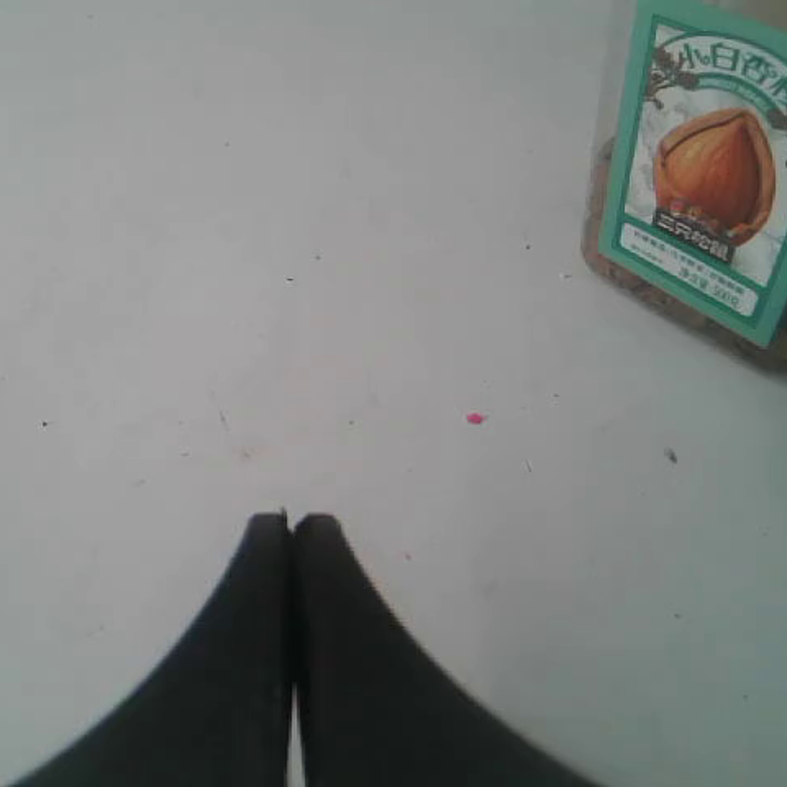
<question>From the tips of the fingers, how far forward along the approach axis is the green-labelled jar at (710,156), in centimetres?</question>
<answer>11.3</answer>
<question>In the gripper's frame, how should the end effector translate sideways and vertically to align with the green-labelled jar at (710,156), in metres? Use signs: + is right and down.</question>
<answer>0.108, -0.047</answer>
